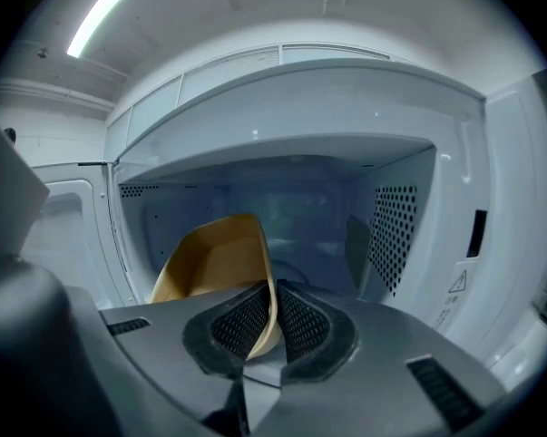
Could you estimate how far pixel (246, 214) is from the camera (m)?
0.176 m

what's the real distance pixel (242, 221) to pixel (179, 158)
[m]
0.118 m

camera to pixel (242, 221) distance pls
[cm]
18.0 cm

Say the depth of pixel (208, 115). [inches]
2.2 in

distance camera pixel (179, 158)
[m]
0.071 m

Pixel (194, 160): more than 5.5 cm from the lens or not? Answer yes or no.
yes

